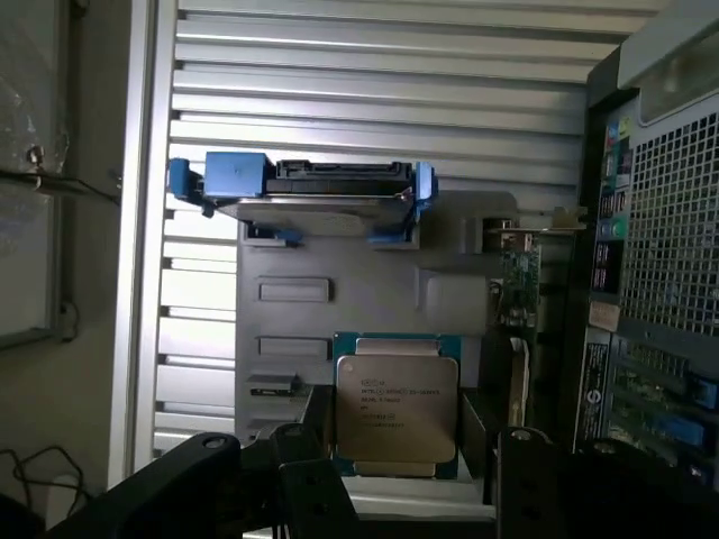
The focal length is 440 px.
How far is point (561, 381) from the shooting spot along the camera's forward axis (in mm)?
336

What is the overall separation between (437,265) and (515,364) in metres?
0.101

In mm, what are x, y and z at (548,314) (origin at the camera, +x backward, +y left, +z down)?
(-344, -149, 31)

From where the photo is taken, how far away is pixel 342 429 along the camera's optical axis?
141 mm

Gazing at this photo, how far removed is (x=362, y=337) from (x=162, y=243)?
27.2 cm

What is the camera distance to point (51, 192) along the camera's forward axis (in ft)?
1.900

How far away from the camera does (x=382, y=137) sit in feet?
1.154

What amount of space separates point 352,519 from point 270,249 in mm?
293

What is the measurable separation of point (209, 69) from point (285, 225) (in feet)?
0.561

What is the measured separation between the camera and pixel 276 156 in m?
0.356

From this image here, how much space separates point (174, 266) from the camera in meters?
0.363

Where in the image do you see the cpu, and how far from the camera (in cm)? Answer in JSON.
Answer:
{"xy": [394, 411], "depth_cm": 14.0}

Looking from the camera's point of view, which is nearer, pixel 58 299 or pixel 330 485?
pixel 330 485

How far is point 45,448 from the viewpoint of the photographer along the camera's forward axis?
1235 millimetres

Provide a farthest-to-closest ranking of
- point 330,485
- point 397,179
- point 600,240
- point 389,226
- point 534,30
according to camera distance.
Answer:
1. point 534,30
2. point 600,240
3. point 389,226
4. point 397,179
5. point 330,485

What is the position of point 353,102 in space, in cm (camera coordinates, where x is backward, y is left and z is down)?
(-35.2, 0.4, -13.7)

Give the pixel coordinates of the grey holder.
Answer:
(449, 271)

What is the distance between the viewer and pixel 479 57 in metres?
0.346

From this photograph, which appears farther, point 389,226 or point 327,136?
point 327,136
